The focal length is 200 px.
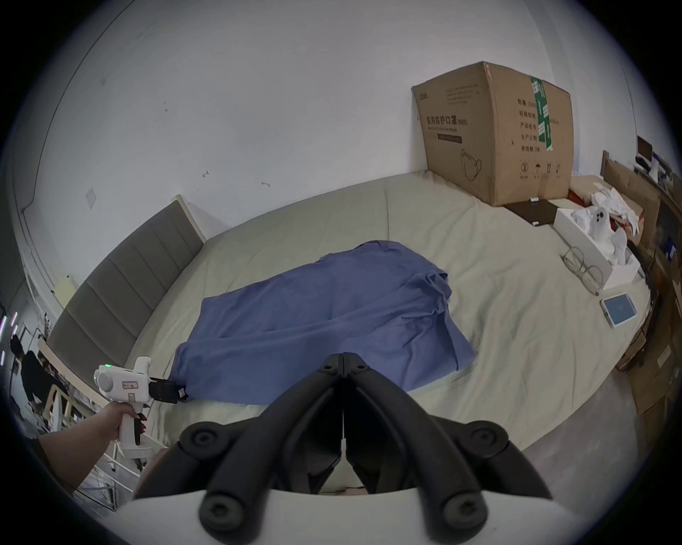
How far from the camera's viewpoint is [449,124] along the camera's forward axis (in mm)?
608

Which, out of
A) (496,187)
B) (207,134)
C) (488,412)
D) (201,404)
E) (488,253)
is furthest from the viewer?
(207,134)

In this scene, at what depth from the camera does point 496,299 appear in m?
0.304

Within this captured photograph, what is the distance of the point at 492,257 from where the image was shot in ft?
1.254

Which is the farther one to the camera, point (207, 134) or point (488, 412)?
point (207, 134)

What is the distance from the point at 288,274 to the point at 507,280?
20.70 inches

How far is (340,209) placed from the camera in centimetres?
80.2

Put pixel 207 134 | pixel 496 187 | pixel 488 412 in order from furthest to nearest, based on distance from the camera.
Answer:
pixel 207 134, pixel 496 187, pixel 488 412

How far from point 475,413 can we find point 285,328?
0.362 m

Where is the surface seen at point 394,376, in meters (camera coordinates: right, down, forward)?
(0.079, 0.151, 0.263)

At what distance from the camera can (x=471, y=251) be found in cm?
41.8

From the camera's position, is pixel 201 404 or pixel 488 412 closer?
pixel 488 412

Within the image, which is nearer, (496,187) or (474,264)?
(474,264)

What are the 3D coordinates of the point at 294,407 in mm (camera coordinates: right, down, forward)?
(-17, 50, 63)

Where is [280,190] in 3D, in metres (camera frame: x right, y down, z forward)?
(-0.345, -0.476, 1.063)

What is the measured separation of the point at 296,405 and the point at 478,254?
1.597ft

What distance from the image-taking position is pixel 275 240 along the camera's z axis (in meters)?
0.755

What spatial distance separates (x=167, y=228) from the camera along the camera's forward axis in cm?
85.3

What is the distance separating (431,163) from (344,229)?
2.385ft

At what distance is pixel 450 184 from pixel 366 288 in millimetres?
703

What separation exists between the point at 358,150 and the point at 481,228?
2.558 ft

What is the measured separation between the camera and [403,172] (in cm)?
103.7

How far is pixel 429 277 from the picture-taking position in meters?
0.370
